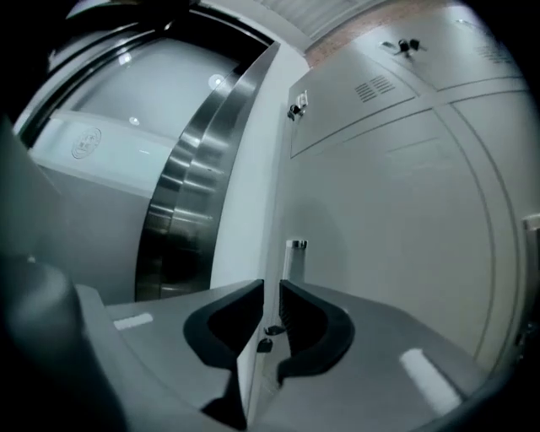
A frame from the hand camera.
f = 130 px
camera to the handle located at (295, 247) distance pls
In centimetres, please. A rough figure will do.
19
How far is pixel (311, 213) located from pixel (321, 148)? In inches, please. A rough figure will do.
5
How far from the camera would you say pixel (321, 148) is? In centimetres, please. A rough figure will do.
20
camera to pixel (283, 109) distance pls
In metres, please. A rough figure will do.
0.38
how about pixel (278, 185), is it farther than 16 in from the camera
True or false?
False.
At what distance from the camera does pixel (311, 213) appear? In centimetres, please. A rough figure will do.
18
